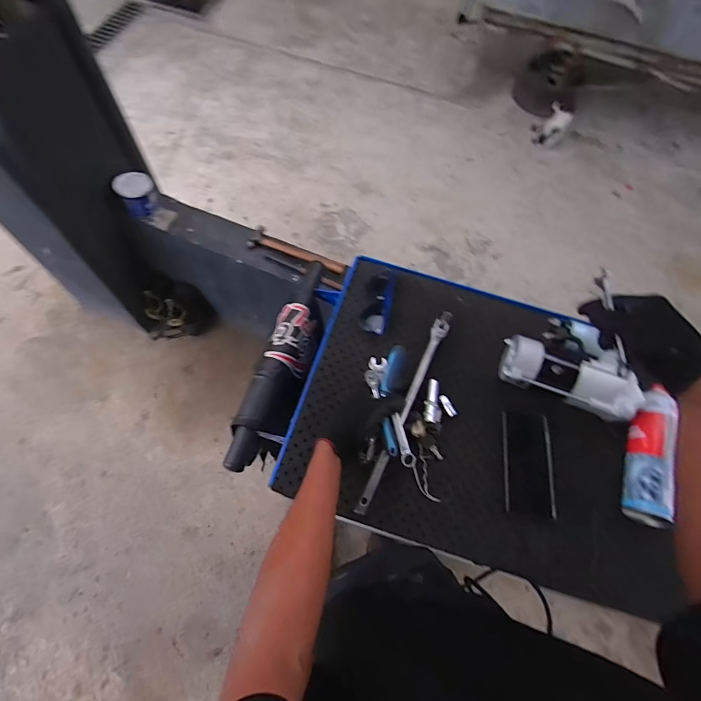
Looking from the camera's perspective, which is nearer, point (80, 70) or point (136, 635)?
point (80, 70)

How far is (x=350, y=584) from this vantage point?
53.9 centimetres

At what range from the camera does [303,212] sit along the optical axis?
2133mm

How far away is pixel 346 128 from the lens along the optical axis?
2.299 meters

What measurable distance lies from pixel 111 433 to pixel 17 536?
42.0 cm

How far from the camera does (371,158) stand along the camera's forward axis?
231.9 cm

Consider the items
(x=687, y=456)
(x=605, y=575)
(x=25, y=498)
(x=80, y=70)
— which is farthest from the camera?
(x=25, y=498)

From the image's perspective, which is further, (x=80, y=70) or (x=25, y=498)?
(x=25, y=498)

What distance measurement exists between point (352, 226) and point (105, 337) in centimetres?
130.3

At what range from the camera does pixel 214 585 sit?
52.71 inches

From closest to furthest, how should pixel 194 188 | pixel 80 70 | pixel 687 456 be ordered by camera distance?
pixel 687 456
pixel 80 70
pixel 194 188

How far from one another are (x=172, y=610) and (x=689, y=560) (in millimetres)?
1472

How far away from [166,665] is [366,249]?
1.843 metres

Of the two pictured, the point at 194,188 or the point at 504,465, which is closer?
the point at 504,465

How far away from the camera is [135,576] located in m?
1.335

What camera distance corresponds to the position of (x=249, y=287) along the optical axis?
4.520 feet

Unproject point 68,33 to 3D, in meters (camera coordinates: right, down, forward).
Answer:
(-0.746, -0.839, 0.990)

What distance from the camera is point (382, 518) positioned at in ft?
1.892

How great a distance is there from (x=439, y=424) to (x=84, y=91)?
1.328 metres

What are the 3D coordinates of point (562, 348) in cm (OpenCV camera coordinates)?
(35.5, -0.3, 63.3)

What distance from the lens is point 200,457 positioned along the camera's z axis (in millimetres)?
1503

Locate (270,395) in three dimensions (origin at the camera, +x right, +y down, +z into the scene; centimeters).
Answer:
(-14.1, 7.9, 67.3)

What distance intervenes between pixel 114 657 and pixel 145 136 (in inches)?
94.72
